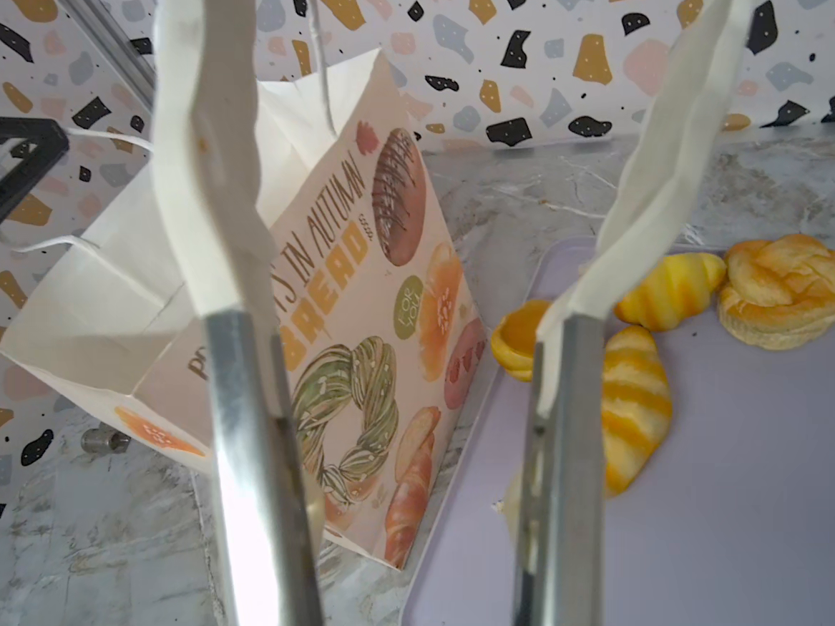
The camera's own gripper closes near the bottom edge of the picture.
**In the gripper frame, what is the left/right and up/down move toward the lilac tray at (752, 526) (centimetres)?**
right: 21.4 and down: 15.6

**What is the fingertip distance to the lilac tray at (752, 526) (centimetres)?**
31.2

